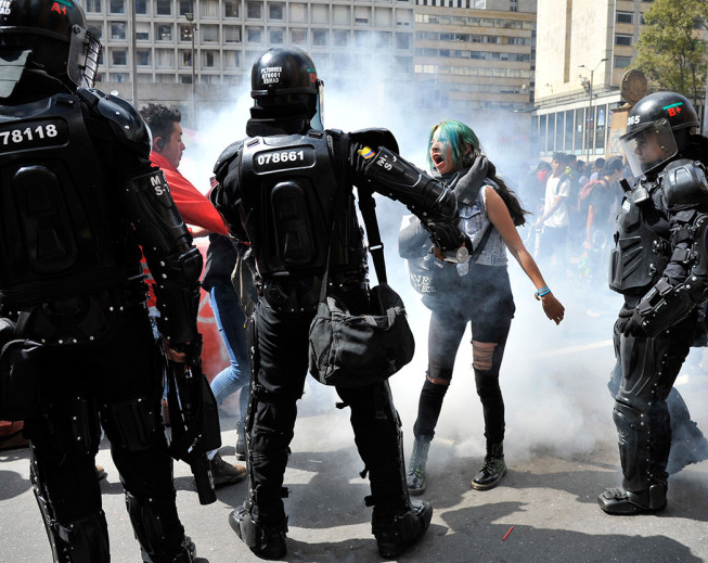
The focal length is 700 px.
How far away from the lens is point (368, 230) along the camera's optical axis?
2.74 meters

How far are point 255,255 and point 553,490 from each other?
1952 millimetres

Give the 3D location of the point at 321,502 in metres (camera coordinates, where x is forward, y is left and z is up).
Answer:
(3.49, 0.16, -1.11)

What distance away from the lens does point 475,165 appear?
3.49 meters

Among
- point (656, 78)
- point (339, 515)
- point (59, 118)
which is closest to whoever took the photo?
point (59, 118)

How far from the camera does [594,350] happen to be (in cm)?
640

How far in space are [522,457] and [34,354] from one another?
2.73 meters

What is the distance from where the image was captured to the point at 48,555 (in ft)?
9.91

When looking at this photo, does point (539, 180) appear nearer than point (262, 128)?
No

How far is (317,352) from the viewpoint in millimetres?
2531

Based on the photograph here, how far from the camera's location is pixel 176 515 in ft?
8.66

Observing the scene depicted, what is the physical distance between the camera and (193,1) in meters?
73.9

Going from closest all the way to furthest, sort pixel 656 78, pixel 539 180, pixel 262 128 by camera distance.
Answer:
pixel 262 128, pixel 539 180, pixel 656 78

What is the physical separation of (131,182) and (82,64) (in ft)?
1.55

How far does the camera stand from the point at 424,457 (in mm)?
3607

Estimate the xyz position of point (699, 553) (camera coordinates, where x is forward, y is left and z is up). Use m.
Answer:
(2.86, -1.40, -1.11)

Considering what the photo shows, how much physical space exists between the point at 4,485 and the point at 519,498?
8.93ft

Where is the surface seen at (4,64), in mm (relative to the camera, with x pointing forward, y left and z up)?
(2136, 1063, 660)

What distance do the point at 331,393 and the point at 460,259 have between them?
2.75 meters

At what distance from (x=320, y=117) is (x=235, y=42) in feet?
257

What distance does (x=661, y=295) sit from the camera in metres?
2.95

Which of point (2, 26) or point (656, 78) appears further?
point (656, 78)

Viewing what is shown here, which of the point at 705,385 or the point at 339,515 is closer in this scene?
the point at 339,515
